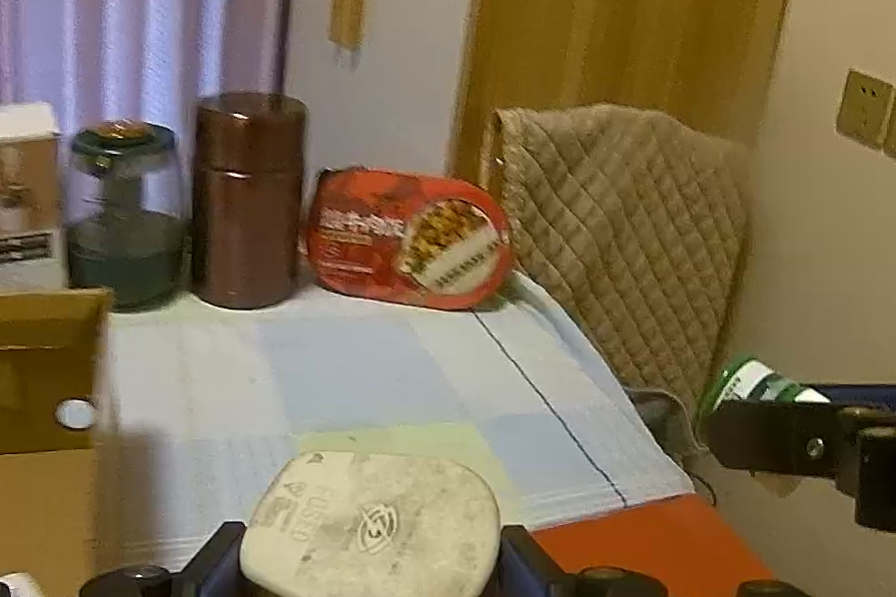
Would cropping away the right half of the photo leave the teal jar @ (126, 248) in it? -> Yes
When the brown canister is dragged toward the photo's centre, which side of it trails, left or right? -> Left
